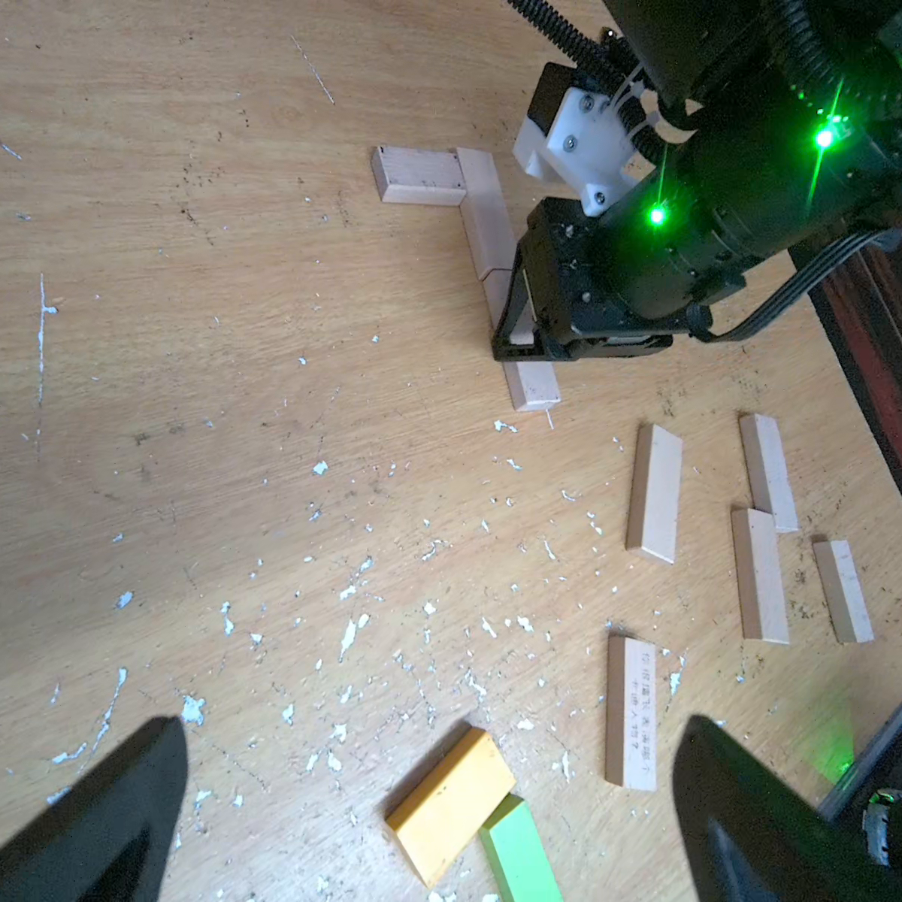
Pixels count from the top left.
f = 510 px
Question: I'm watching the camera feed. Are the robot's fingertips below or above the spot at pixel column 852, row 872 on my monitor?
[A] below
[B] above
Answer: [B] above

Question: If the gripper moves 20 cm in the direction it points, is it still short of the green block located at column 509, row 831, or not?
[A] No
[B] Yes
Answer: [A] No

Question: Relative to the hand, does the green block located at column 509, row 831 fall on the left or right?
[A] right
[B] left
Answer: [A] right

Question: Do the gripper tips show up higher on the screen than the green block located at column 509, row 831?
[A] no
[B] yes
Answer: [B] yes

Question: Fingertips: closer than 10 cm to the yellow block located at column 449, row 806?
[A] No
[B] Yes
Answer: [A] No

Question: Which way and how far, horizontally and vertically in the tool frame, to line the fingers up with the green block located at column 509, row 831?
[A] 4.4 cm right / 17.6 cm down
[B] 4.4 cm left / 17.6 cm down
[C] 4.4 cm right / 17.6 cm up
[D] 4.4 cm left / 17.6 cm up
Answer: [A] 4.4 cm right / 17.6 cm down

